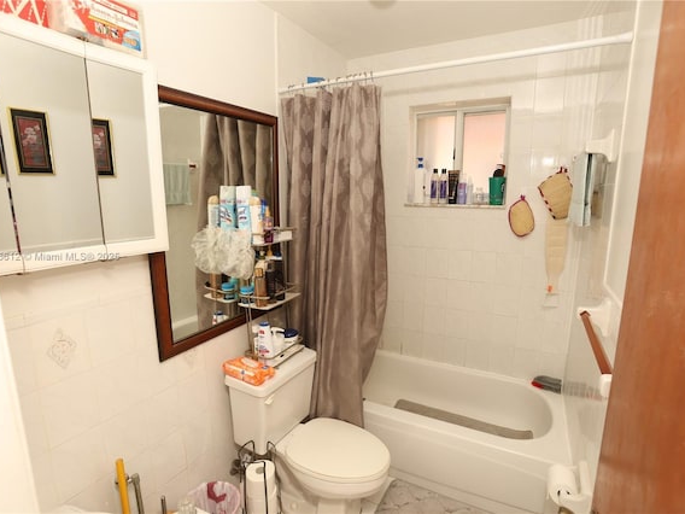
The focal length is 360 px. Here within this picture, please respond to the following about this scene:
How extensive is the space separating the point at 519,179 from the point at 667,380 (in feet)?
6.10

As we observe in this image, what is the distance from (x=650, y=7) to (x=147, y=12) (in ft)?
4.96

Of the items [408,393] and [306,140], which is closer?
[306,140]

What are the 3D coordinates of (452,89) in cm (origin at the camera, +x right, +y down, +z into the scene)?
(68, -103, 221)

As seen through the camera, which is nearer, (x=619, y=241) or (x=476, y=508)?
(x=619, y=241)

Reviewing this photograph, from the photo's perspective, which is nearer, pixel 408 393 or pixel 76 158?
pixel 76 158

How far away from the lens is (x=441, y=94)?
88.2 inches

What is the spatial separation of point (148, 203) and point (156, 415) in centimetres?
80

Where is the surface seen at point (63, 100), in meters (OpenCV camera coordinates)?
(-0.78, -0.44, 1.03)

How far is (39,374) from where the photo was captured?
3.45 ft

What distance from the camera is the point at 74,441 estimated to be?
3.76 feet

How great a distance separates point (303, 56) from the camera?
2.04 meters

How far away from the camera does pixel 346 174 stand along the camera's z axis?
1761mm

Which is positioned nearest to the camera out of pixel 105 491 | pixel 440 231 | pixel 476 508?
pixel 105 491

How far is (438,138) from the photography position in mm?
2498

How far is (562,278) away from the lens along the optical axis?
208 centimetres

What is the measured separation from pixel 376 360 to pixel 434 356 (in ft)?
1.37

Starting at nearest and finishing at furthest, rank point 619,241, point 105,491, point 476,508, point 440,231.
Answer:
1. point 619,241
2. point 105,491
3. point 476,508
4. point 440,231

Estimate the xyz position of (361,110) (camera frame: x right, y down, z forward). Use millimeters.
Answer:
(89, -687, 1690)

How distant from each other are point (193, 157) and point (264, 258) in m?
0.51

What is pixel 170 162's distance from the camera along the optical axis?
1369 mm

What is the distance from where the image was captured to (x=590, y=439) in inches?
48.1

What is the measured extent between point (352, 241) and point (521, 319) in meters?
1.25
